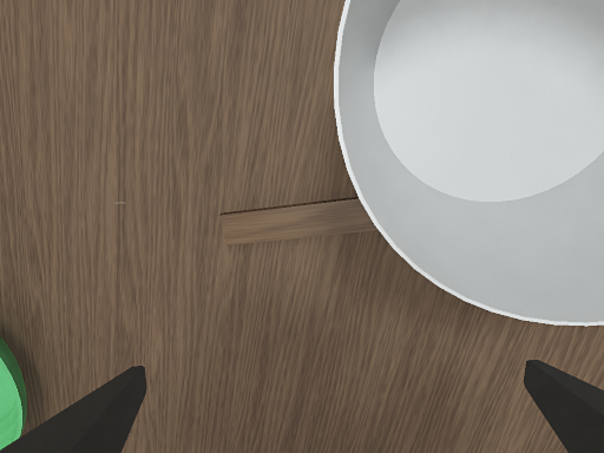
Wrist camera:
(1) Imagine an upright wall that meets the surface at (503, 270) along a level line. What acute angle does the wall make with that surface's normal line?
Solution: Approximately 85 deg.
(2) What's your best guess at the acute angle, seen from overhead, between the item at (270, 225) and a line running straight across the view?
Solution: Approximately 9 deg.
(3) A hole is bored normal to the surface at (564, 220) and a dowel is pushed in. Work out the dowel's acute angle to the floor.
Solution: Approximately 11 deg.
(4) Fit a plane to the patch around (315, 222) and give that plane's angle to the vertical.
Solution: Approximately 90 deg.
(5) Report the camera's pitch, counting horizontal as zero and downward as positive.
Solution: Approximately 69 deg.
